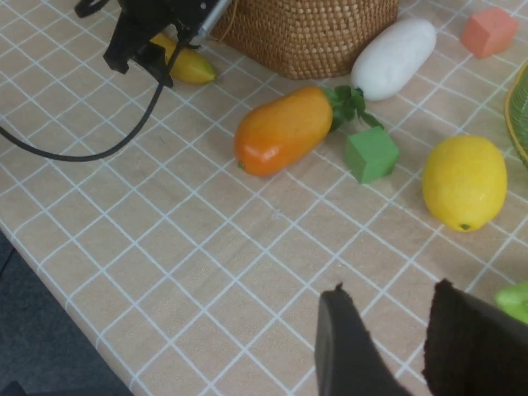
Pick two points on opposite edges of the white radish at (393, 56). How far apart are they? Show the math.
Real size ≈ 5.5 cm
Opposite edges: (375, 38), (413, 75)
Apparent size = √((413 − 375)² + (75 − 38)²) = 53 px
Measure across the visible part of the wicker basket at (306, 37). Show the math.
Real size ≈ 17.6 cm
Opposite edges: (218, 39), (371, 39)
Apparent size = 371 − 218 = 153 px
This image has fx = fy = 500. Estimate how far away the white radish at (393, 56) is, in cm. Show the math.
Depth = focal length × real size ÷ apparent size = 500 × 5.5 ÷ 53 = 51.9 cm
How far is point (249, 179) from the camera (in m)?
0.507
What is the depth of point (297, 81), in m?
0.572
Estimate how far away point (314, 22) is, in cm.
49.7
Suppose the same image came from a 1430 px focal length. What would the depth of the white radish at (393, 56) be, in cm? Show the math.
Depth = focal length × real size ÷ apparent size = 1430 × 5.5 ÷ 53 = 148.4 cm
